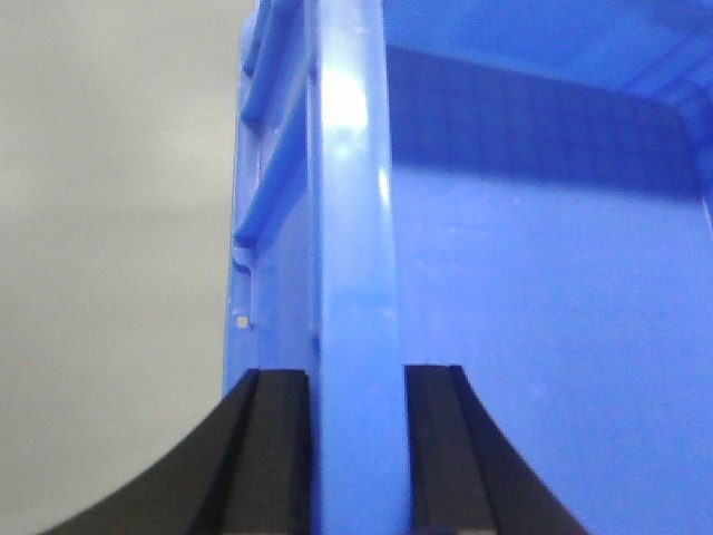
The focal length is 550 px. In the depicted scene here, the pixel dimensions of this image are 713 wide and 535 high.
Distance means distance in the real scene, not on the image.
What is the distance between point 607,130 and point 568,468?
218 mm

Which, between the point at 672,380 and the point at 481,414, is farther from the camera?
the point at 672,380

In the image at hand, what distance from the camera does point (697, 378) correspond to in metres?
0.330

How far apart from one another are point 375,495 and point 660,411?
29.3cm

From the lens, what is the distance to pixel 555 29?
32.1 cm

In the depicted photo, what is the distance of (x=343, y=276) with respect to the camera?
0.107 m

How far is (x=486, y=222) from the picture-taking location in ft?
1.028

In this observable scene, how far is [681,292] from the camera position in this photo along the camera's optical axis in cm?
34.8

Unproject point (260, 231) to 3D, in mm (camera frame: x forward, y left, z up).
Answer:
(261, 40, 6)

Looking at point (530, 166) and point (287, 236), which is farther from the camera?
point (530, 166)

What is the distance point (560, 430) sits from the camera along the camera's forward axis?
29.2 centimetres

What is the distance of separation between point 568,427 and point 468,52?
0.218 metres

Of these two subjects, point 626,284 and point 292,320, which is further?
point 626,284

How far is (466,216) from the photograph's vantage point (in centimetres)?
30.8

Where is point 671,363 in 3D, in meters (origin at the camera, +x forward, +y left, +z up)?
(0.328, -0.194, -0.071)

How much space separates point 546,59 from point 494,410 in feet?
0.682

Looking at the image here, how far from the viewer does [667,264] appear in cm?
34.7

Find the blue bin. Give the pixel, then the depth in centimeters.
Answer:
(351, 224), 11.1 centimeters
